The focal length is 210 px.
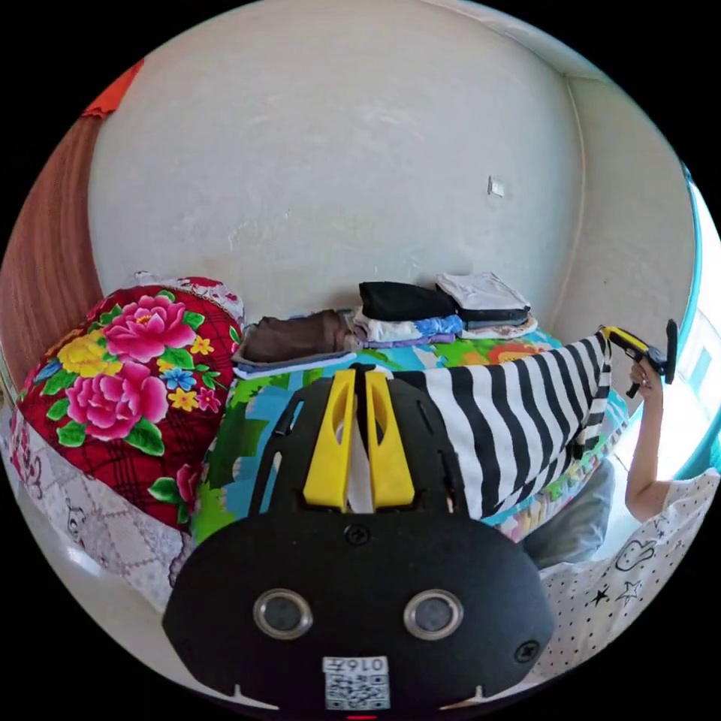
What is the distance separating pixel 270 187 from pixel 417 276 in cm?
97.7

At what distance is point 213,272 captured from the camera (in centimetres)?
92.3

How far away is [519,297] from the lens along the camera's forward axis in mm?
961

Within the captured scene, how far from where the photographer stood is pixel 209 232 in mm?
795

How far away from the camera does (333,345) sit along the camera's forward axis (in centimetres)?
81.6

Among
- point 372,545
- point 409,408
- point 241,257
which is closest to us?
point 372,545

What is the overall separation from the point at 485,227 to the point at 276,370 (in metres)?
1.502

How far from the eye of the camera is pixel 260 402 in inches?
26.58

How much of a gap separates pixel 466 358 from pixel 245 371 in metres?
0.937

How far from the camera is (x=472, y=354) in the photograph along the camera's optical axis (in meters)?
0.911

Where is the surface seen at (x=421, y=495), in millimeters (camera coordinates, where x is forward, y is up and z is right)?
(60, -41, 19)

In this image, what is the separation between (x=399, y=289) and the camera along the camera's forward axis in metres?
1.044

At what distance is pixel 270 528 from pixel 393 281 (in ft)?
4.335

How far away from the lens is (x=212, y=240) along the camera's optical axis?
825 millimetres

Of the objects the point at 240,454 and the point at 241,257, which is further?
the point at 241,257

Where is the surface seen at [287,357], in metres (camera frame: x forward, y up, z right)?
(0.800, 0.041, -0.298)

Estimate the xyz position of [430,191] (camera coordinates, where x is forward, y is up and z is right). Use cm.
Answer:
(90.5, 98.8, 37.6)

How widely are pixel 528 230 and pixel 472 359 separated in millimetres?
1299

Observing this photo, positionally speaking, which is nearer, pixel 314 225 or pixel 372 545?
pixel 372 545

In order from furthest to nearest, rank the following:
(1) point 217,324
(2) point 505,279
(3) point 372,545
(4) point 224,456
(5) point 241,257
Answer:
(2) point 505,279 > (5) point 241,257 > (1) point 217,324 > (4) point 224,456 > (3) point 372,545

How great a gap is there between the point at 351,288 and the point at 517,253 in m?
1.318

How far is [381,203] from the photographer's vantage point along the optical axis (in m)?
0.919

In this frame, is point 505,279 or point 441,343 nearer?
point 441,343
